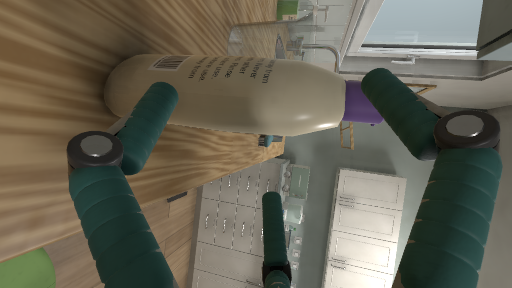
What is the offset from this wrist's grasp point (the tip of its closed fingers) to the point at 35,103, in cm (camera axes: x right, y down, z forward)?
(-14.4, -1.9, 1.2)

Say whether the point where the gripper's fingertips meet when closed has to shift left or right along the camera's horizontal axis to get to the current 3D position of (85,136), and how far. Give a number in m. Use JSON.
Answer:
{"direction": "left", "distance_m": 0.058}

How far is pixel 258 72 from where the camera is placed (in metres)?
0.162

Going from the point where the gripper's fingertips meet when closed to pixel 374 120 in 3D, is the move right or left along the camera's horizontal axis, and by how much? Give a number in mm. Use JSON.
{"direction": "right", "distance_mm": 74}

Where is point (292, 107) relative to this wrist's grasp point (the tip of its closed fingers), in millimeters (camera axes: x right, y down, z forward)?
(16, -17, 18)

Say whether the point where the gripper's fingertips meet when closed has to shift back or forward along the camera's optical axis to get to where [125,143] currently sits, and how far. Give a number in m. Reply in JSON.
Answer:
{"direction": "back", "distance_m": 0.056}

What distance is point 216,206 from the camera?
223.4cm

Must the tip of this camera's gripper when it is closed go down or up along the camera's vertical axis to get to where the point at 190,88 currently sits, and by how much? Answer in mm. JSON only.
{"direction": "up", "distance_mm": 34}

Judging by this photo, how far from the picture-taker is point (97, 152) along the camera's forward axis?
0.066 meters

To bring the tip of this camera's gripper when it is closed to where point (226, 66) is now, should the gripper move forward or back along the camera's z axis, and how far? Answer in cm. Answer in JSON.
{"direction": "forward", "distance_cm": 4.1}

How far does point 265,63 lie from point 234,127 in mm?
53

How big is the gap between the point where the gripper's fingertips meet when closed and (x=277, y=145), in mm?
1078

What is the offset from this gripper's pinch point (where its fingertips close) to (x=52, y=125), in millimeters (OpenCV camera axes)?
(-143, -6, 23)

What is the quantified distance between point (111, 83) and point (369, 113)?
0.195 m

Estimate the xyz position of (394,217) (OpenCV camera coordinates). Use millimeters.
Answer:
(1312, 696, 2174)

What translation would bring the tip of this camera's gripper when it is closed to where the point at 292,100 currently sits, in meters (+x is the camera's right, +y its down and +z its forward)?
(0.016, -0.022, 0.019)

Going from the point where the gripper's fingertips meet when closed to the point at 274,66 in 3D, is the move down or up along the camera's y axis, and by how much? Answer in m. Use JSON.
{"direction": "up", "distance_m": 0.050}

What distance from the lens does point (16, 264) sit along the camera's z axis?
70.7cm

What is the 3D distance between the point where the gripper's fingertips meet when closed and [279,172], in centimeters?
198.9

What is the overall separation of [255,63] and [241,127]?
50 mm
